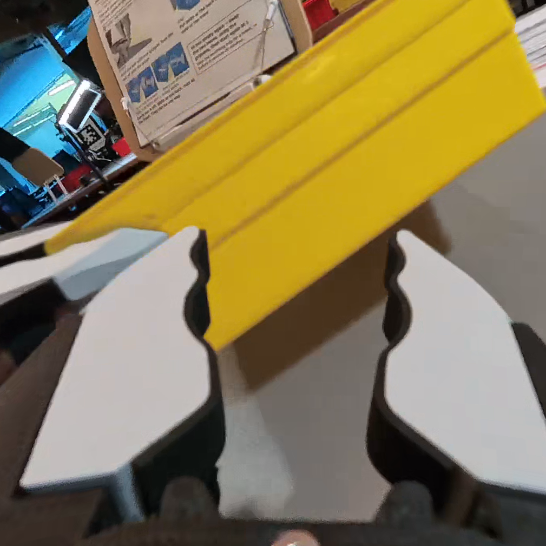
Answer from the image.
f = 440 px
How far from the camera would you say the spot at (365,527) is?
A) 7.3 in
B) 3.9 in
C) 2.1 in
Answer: C)
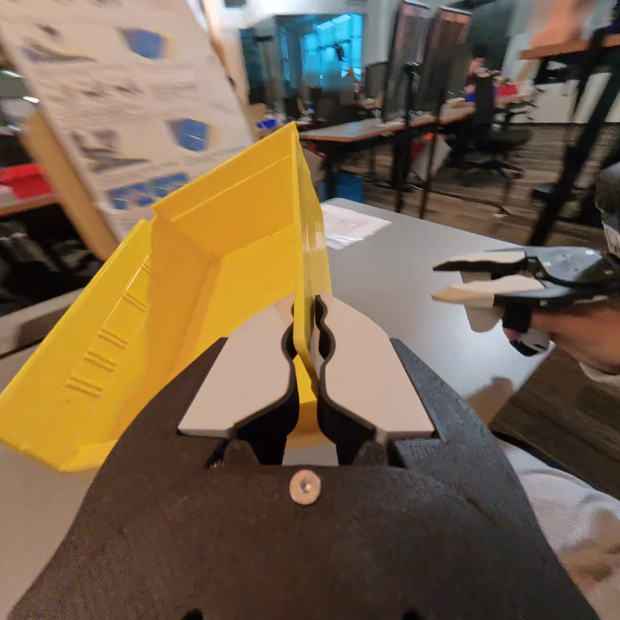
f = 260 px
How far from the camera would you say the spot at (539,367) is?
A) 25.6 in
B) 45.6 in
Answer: B)
